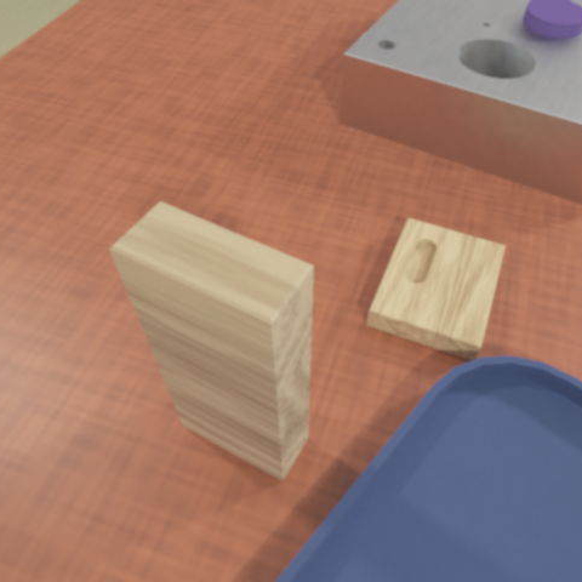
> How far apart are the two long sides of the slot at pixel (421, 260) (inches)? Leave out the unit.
0.4
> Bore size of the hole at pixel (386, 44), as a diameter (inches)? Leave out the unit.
0.4
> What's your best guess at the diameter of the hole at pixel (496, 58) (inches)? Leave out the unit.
1.7
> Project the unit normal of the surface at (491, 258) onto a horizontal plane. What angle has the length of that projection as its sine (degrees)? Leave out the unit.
0
